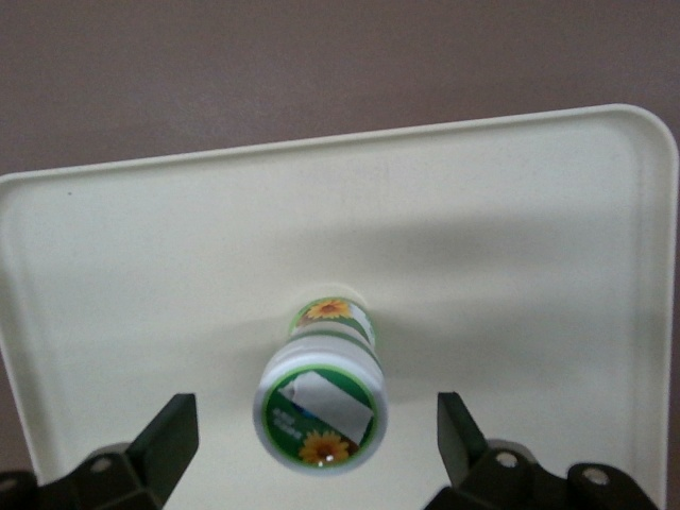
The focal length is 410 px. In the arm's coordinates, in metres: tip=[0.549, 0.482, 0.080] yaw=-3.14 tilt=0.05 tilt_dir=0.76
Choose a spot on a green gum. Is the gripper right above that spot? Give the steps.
Green gum: pixel (320, 409)
Where the gripper would land: (319, 396)
Offset right in the image ≈ 0.000 m
Offset up in the image ≈ -0.005 m
Image right, in the arm's axes = (cos(yaw), sin(yaw)) = (cos(-3.14), sin(-3.14)) = (-1.000, -0.002)
Image up, in the arm's axes = (-sin(yaw), cos(yaw)) = (0.002, -1.000)
Move = offset right · image right + offset up · image up = 0.000 · (-1.000, -0.002) + (-0.005) · (0.002, -1.000) = (0.000, 0.005) m
Goal = tip + move = (0.549, 0.482) + (0.000, 0.005) = (0.549, 0.487) m
Length of the move = √(0.000² + 0.005²) = 0.005 m
Lined up (within 0.02 m)? 0.005 < 0.02, so yes
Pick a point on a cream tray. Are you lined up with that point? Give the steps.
Cream tray: pixel (510, 244)
Where the gripper would land: (319, 396)
Offset right in the image ≈ 0.100 m
Offset up in the image ≈ 0.044 m
Image right, in the arm's axes = (cos(yaw), sin(yaw)) = (cos(-3.14), sin(-3.14)) = (-1.000, -0.002)
Image up, in the arm's axes = (-sin(yaw), cos(yaw)) = (0.002, -1.000)
Move = offset right · image right + offset up · image up = 0.100 · (-1.000, -0.002) + 0.044 · (0.002, -1.000) = (-0.100, -0.044) m
Goal = tip + move = (0.549, 0.482) + (-0.100, -0.044) = (0.449, 0.438) m
Length of the move = √((-0.100)² + (-0.044)²) = 0.109 m
Lined up (within 0.02 m)? 0.109 ≥ 0.02, so no
